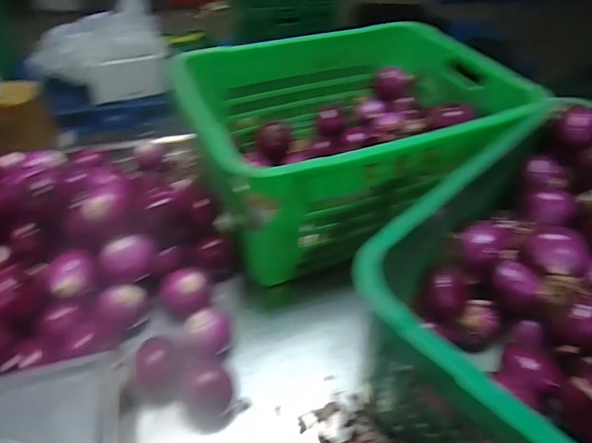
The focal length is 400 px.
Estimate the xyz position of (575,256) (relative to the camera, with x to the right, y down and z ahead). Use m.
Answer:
(0.399, 0.050, 0.576)

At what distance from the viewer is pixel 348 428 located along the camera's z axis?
0.56 metres

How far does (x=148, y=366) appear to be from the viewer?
58.6cm

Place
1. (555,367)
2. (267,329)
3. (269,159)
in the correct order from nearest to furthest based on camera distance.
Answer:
(555,367) < (267,329) < (269,159)

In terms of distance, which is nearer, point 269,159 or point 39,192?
point 39,192

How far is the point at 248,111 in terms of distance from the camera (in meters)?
0.85

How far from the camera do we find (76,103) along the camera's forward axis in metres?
2.09

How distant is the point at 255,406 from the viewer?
0.62m

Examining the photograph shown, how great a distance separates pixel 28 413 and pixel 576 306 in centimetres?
71.8

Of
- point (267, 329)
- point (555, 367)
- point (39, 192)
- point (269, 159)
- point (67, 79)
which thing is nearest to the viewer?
point (555, 367)

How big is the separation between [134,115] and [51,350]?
1694 mm

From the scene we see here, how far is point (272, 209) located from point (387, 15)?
2207 mm

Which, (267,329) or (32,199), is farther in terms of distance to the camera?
(267,329)

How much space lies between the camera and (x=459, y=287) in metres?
0.58

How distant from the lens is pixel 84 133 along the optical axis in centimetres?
205.5

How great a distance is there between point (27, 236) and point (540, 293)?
2.582 feet

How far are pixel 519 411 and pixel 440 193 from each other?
25.2 cm

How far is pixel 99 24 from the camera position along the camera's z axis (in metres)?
2.19

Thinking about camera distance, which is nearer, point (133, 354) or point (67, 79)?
point (133, 354)

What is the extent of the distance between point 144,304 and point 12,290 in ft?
0.59

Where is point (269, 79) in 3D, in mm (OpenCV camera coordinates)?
(-54, -291, 830)

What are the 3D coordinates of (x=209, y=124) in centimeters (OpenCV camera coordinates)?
(-13.1, -14.8, 61.2)

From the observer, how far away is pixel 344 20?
2227 millimetres
